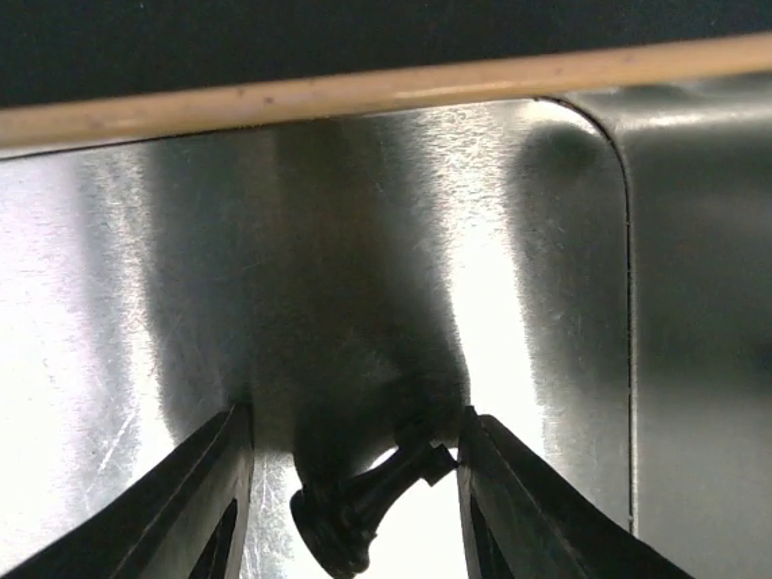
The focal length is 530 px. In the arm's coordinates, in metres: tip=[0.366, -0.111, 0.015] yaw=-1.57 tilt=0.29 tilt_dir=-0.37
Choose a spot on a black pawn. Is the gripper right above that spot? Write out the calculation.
Black pawn: at (338, 517)
Going straight down, the gripper lands at: (354, 427)
Error right in the image ≈ -0.004 m
Error up in the image ≈ -0.012 m
Image right, in the arm's axes = (cos(yaw), sin(yaw)) = (cos(-1.57), sin(-1.57)) = (0.001, -1.000)
Image up, in the arm's axes = (-sin(yaw), cos(yaw)) = (1.000, 0.001)
Move = error right × image right + error up × image up = -0.004 × (0.001, -1.000) + (-0.012) × (1.000, 0.001) = (-0.012, 0.004) m
New position = tip + move = (0.366, -0.111) + (-0.012, 0.004) = (0.354, -0.107) m
Distance to move = √((-0.012)² + 0.004²) = 0.013 m
Lined up (within 0.02 m)? 0.013 < 0.02, so yes
